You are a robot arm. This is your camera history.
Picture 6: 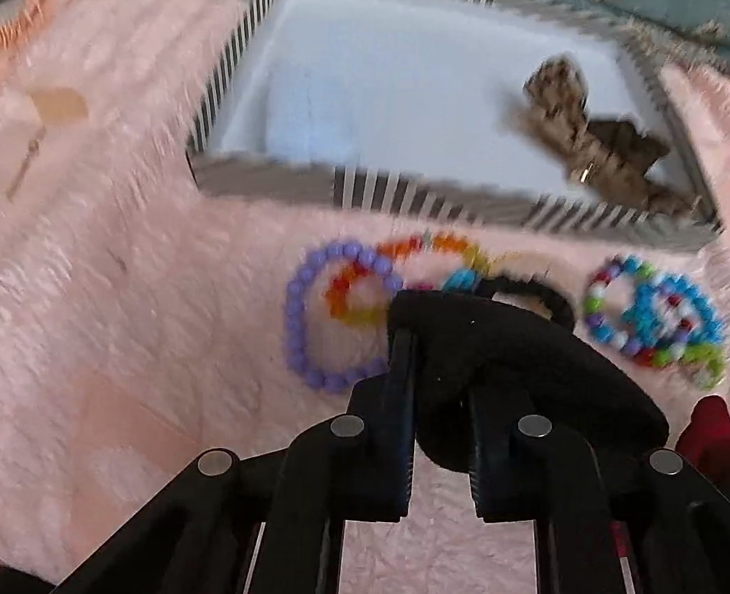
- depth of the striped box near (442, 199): 209 millimeters.
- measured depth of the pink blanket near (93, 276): 179 millimeters.
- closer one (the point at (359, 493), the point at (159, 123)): The point at (359, 493).
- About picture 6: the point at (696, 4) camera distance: 297 millimeters.
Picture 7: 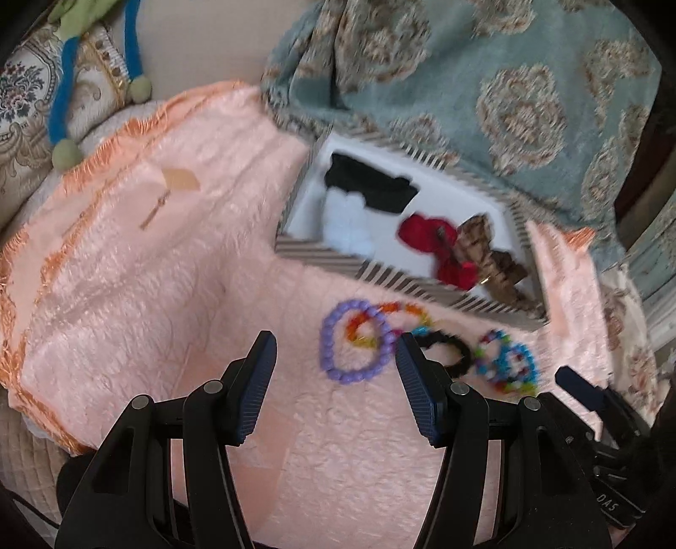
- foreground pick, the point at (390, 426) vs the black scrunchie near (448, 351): The point at (390, 426).
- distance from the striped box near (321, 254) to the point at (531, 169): 473 millimeters.
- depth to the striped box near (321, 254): 221 millimeters.
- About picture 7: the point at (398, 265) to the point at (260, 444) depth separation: 113 millimeters.
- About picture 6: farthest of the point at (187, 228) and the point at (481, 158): The point at (481, 158).
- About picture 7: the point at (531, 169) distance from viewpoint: 376 millimeters.
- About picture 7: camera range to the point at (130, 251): 199 millimeters.
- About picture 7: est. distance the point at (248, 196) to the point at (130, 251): 136 millimeters.
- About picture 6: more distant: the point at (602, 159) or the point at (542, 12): The point at (542, 12).
